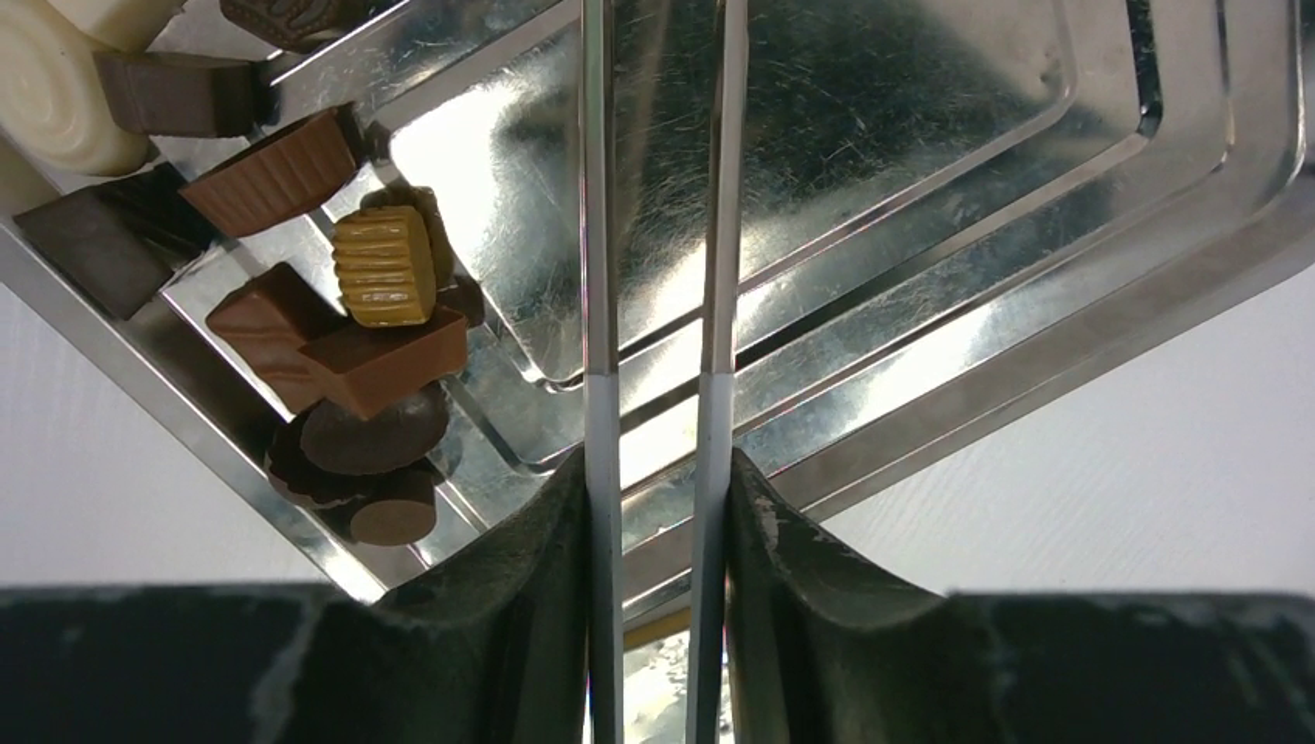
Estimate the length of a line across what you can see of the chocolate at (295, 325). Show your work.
Physical size ≈ 2.5 cm
Endpoints: (251, 369), (323, 299)
Apparent size = √((323 − 251)² + (369 − 299)²) = 100 px
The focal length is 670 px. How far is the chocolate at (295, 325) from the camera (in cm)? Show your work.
Depth = focal length × physical size / apparent size = 670 × 2.5 / 100 = 16.8 cm
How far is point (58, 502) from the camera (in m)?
0.191
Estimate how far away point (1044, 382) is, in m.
0.221
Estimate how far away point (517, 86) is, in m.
0.164
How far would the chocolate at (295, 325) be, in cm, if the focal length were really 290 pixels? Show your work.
Depth = focal length × physical size / apparent size = 290 × 2.5 / 100 = 7.2 cm
